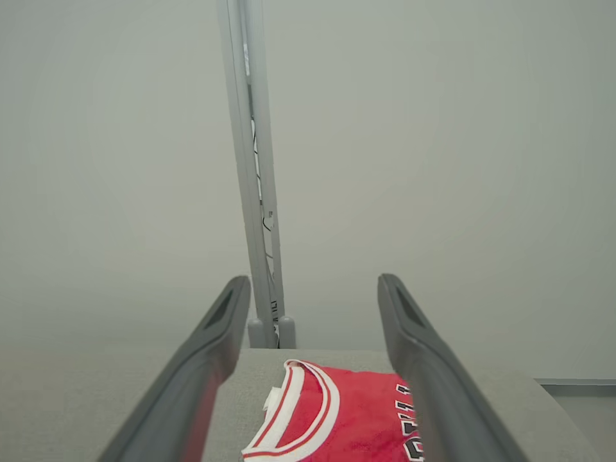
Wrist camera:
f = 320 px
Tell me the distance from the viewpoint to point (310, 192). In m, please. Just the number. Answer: 0.648
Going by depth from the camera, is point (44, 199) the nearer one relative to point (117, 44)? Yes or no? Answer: No.
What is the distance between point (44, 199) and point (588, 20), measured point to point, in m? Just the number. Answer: 1.093
